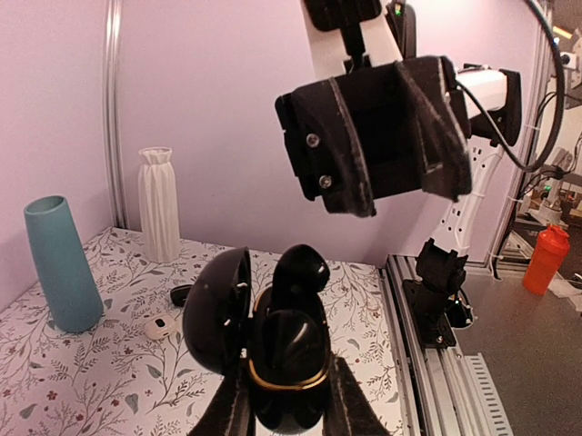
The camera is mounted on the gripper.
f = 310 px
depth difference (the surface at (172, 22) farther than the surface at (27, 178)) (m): 0.13
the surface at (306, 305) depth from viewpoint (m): 0.09
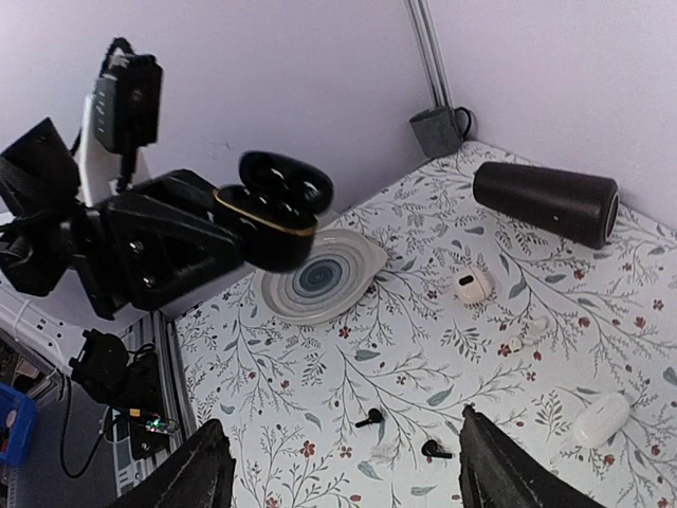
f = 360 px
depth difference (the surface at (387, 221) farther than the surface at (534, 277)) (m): 0.19
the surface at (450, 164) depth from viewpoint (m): 0.67
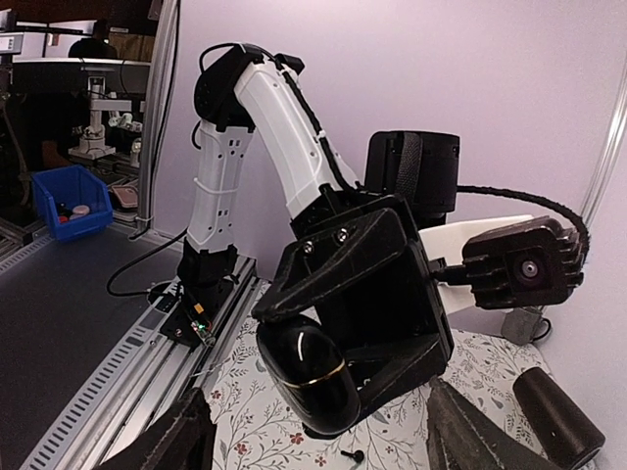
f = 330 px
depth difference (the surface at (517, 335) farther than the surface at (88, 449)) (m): 0.41
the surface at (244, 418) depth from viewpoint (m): 0.40
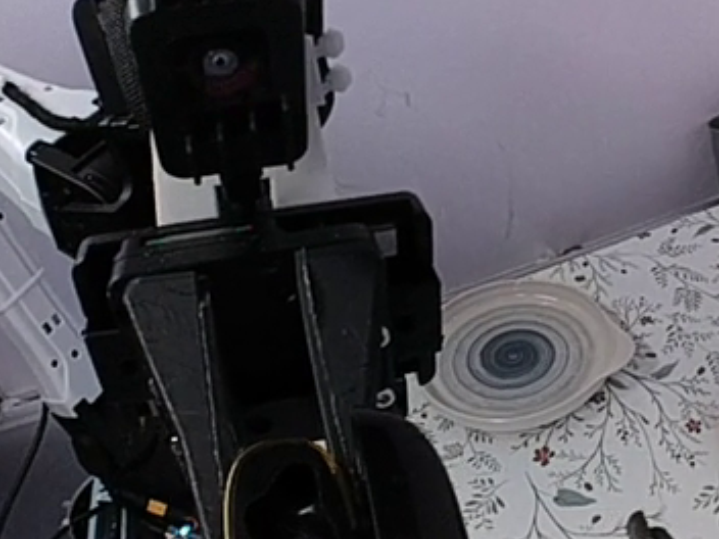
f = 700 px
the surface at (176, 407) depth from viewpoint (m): 0.15
